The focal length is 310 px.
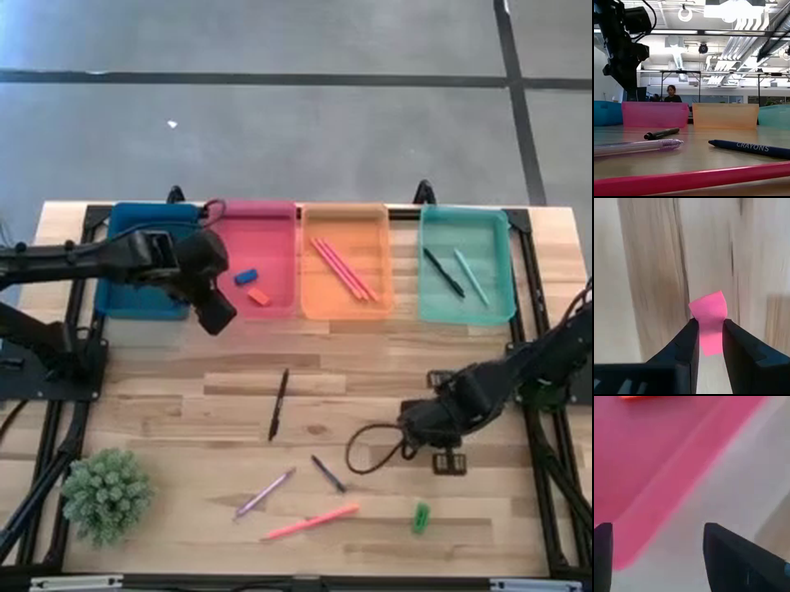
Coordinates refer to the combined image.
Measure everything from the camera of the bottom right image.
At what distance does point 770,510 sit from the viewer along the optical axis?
226 mm

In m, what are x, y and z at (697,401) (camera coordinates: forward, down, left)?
(0.209, -0.063, -0.003)

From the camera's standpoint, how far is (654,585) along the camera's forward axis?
0.672ft

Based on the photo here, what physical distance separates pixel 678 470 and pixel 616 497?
45 millimetres

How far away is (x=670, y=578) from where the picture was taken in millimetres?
208

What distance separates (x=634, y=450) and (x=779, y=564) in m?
0.140

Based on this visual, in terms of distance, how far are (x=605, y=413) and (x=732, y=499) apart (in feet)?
0.340

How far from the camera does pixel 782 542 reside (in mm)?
229

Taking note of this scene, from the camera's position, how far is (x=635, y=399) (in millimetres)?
195

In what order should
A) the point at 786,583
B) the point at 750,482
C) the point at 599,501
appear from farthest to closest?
the point at 750,482
the point at 599,501
the point at 786,583

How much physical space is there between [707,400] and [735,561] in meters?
0.150

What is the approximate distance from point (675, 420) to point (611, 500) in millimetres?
68

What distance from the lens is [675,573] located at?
20.8 cm

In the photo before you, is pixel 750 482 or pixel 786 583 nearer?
pixel 786 583

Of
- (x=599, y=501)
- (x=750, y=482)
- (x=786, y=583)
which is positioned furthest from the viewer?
(x=750, y=482)

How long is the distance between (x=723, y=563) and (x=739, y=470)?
134 mm

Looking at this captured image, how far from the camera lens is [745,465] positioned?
0.220m

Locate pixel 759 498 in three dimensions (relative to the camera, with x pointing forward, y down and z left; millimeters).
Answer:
(223, 3, -45)

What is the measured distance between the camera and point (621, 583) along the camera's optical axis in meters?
0.199

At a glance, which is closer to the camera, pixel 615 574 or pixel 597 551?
pixel 597 551

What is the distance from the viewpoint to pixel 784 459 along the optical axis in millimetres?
228

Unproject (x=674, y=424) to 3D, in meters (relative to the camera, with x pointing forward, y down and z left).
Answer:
(0.205, -0.047, 0.012)
